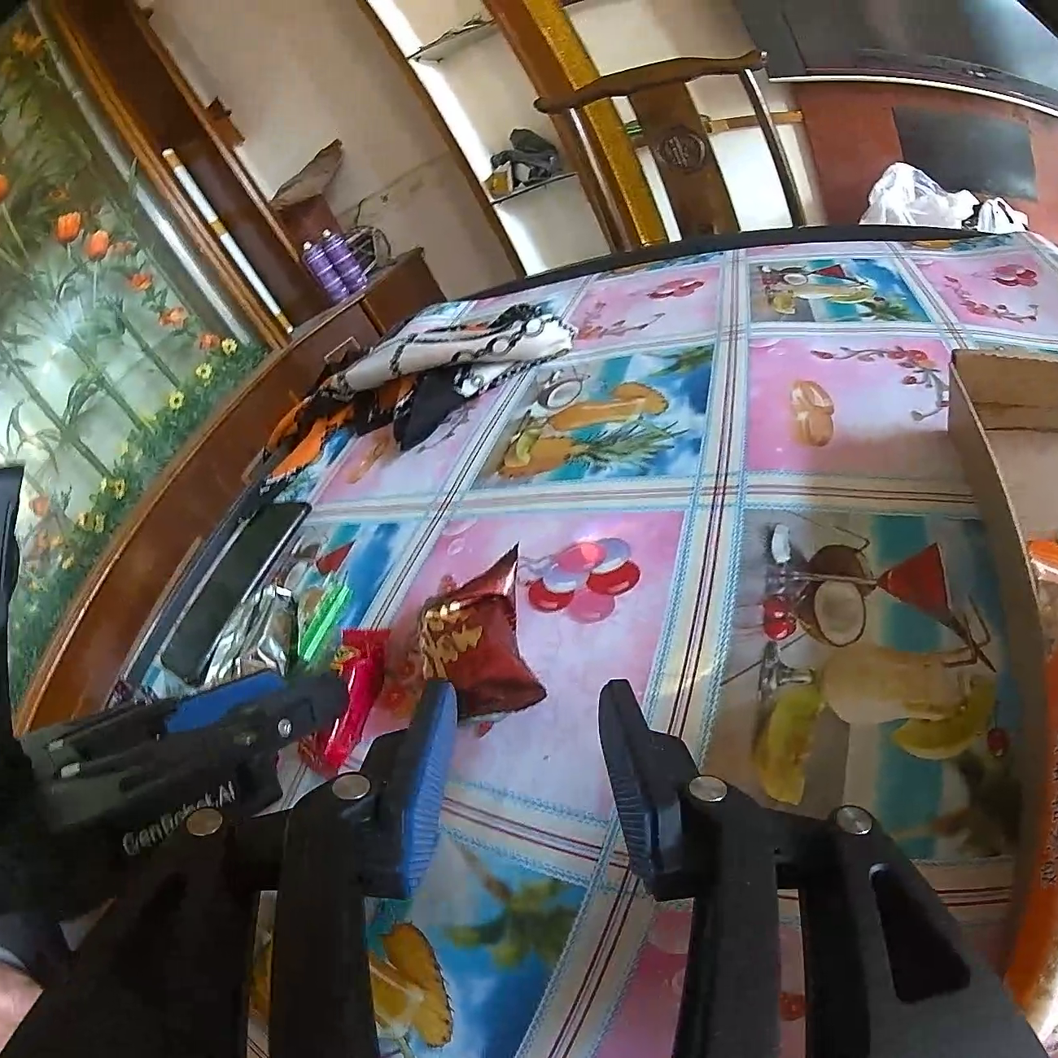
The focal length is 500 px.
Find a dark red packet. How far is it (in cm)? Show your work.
Location: (479, 644)
Edge pixels: (463, 583), (491, 721)
Span in the image = √((491 − 463)² + (721 − 583)²) = 141 px
Actual span ≈ 5.0 cm
Depth = focal length × actual span ÷ span in the image = 500 × 5.0 ÷ 141 = 17.7 cm
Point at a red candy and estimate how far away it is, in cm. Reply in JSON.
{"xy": [357, 692], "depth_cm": 20.1}
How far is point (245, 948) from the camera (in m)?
0.049
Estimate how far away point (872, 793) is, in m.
0.104
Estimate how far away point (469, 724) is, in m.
0.179
